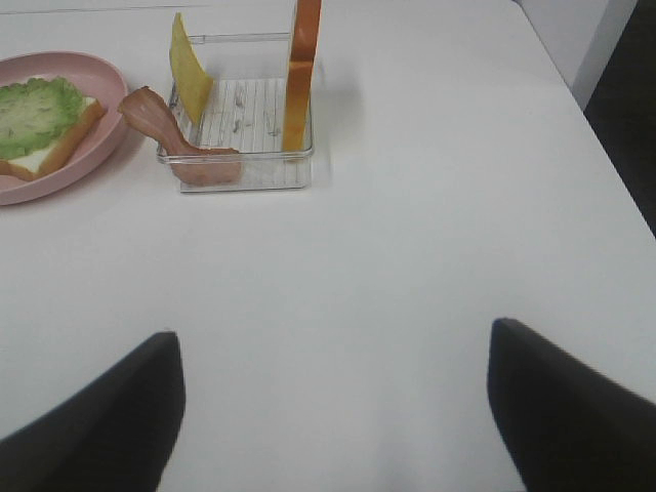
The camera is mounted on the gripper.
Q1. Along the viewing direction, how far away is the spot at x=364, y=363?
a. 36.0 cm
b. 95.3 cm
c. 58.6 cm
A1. a

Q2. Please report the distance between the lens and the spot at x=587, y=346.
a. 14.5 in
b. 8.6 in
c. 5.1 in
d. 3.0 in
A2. a

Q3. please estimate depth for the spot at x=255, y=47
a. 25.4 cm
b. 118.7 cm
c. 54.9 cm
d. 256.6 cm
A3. c

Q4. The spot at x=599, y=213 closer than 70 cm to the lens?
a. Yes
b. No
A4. a

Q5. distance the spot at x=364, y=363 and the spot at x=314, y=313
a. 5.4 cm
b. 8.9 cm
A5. a

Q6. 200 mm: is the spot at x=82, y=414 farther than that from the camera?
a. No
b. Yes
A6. a

